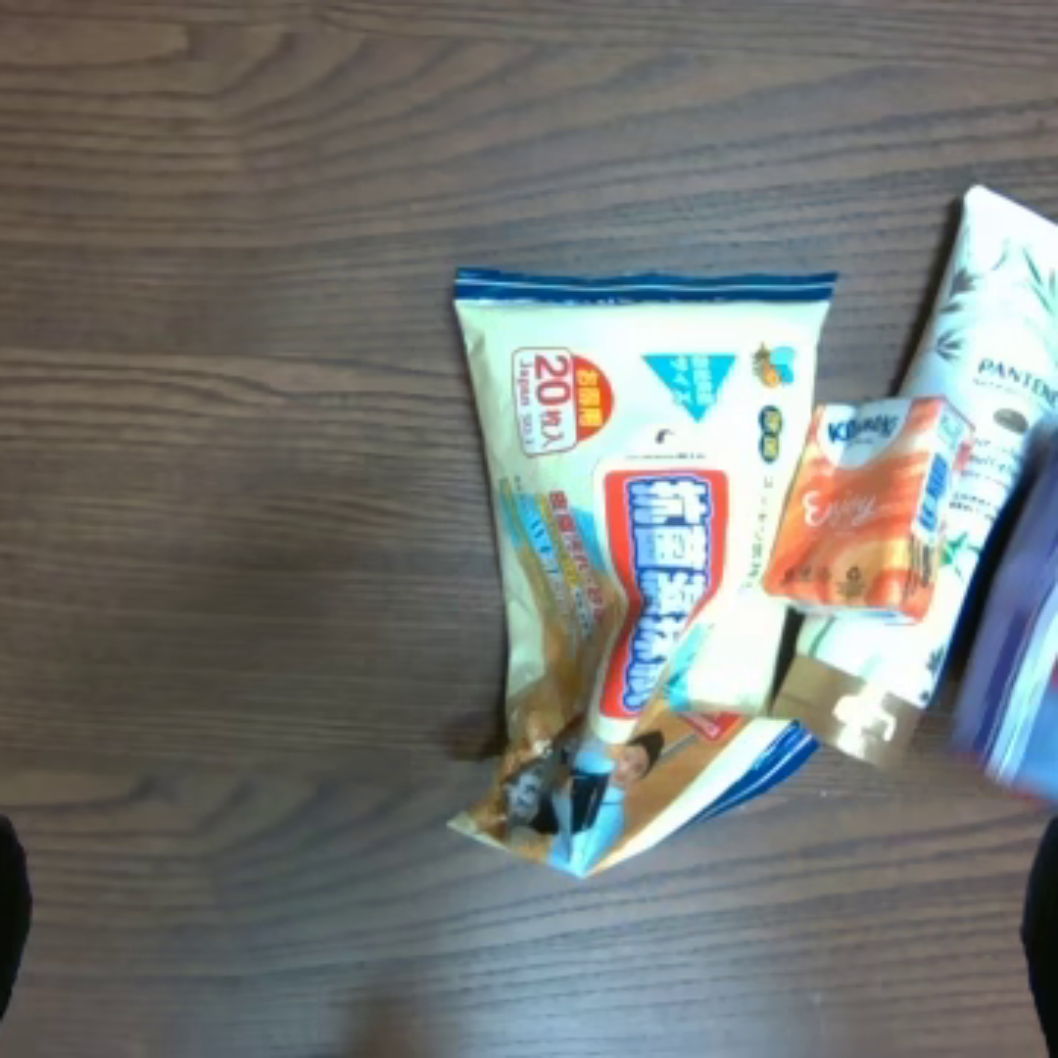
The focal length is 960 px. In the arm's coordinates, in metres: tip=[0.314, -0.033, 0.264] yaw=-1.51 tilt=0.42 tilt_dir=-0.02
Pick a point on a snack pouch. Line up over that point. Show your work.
Snack pouch: pixel (645, 368)
Going straight down, the gripper lands at: (479, 594)
Gap right in the picture ≈ 0.057 m
Gap up in the picture ≈ 0.082 m
Picture right, in the arm's axes = (cos(yaw), sin(yaw)) = (cos(-1.51), sin(-1.51)) = (0.061, -0.998)
Picture up, in the arm's axes = (-sin(yaw), cos(yaw)) = (0.998, 0.061)
Move = gap right × picture right + gap up × picture up = 0.057 × (0.061, -0.998) + 0.082 × (0.998, 0.061) = (0.085, -0.052) m
New position = tip + move = (0.314, -0.033) + (0.085, -0.052) = (0.399, -0.085) m
Length of the move = √(0.085² + (-0.052)²) = 0.100 m
Lined up to begin with (within 0.02 m)? 0.100 ≥ 0.02, so no
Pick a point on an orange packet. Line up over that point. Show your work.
Orange packet: pixel (889, 445)
Going straight down, the gripper lands at: (479, 594)
Gap right in the picture ≈ 0.144 m
Gap up in the picture ≈ 0.056 m
Picture right, in the arm's axes = (cos(yaw), sin(yaw)) = (cos(-1.51), sin(-1.51)) = (0.061, -0.998)
Picture up, in the arm's axes = (-sin(yaw), cos(yaw)) = (0.998, 0.061)
Move = gap right × picture right + gap up × picture up = 0.144 × (0.061, -0.998) + 0.056 × (0.998, 0.061) = (0.065, -0.140) m
New position = tip + move = (0.314, -0.033) + (0.065, -0.140) = (0.379, -0.173) m
Length of the move = √(0.065² + (-0.140)²) = 0.154 m
Lined up to begin with (within 0.02 m)? 0.154 ≥ 0.02, so no
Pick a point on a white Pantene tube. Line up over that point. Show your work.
White Pantene tube: pixel (1038, 295)
Going straight down, the gripper lands at: (479, 594)
Gap right in the picture ≈ 0.201 m
Gap up in the picture ≈ 0.112 m
Picture right, in the arm's axes = (cos(yaw), sin(yaw)) = (cos(-1.51), sin(-1.51)) = (0.061, -0.998)
Picture up, in the arm's axes = (-sin(yaw), cos(yaw)) = (0.998, 0.061)
Move = gap right × picture right + gap up × picture up = 0.201 × (0.061, -0.998) + 0.112 × (0.998, 0.061) = (0.124, -0.194) m
New position = tip + move = (0.314, -0.033) + (0.124, -0.194) = (0.438, -0.227) m
Length of the move = √(0.124² + (-0.194)²) = 0.230 m
Lined up to begin with (within 0.02 m)? 0.230 ≥ 0.02, so no
